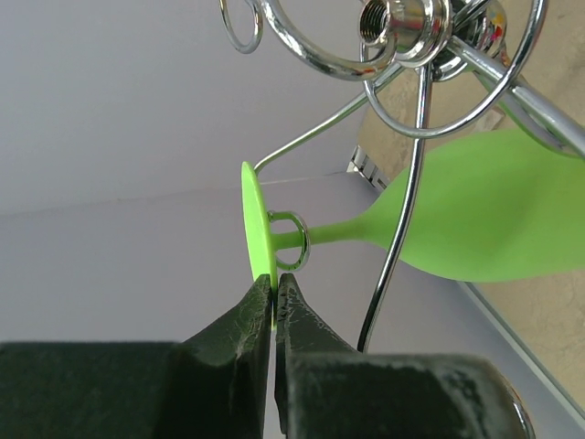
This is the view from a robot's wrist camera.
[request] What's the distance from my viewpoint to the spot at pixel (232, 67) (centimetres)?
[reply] From the lens, the spot at pixel (232, 67) is about 44.3 cm away.
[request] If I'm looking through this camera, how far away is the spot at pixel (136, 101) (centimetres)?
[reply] The spot at pixel (136, 101) has a depth from the camera of 42.0 cm.
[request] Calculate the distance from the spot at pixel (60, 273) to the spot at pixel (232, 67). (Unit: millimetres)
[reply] The Euclidean distance from the spot at pixel (60, 273) to the spot at pixel (232, 67) measures 321 mm.
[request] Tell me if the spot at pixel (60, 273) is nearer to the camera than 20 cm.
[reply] nope
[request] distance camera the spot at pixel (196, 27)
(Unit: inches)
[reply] The spot at pixel (196, 27) has a depth from the camera of 15.5 in.
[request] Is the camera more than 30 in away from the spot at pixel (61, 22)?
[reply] nope
